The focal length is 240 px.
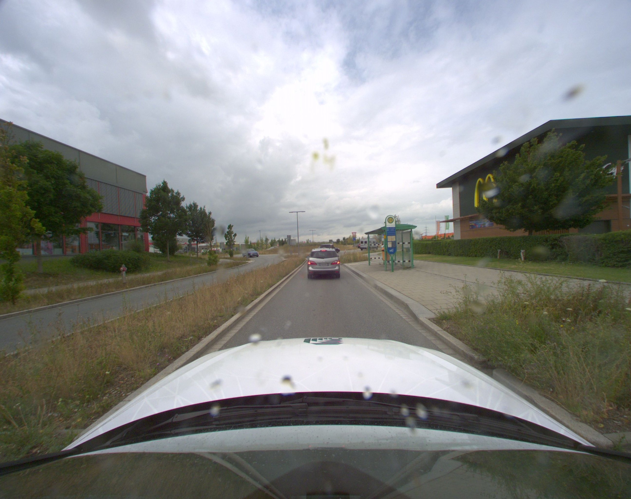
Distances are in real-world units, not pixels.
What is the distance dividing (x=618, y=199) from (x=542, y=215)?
23.0 ft

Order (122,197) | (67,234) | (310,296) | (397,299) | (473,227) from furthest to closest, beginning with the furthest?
1. (122,197)
2. (473,227)
3. (67,234)
4. (310,296)
5. (397,299)

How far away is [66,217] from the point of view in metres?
14.9

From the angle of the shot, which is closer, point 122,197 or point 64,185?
point 64,185

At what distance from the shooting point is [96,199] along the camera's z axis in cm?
1572

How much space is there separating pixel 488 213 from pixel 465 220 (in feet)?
54.0

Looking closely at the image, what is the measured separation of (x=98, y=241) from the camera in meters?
26.0

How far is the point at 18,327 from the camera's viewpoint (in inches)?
220

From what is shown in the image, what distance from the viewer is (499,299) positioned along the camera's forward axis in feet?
14.9

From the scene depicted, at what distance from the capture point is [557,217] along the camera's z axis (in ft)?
38.7

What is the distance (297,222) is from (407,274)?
27.8m

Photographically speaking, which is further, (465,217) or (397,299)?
(465,217)

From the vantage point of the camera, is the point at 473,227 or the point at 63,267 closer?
the point at 63,267

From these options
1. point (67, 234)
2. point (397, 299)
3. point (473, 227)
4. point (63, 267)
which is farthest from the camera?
point (473, 227)

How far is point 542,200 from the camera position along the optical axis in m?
11.7

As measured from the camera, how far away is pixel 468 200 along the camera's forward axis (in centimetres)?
2783

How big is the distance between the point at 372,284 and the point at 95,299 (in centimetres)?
1112

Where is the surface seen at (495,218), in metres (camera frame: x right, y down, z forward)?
(10.42, -1.72, 14.01)

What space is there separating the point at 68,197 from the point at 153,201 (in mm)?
11818

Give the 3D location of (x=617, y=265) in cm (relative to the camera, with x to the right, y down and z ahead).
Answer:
(1144, 66, 906)

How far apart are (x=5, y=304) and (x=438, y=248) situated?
88.0 ft

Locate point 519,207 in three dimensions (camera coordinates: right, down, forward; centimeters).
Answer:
(1012, -204, 1197)

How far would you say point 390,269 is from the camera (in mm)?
13408
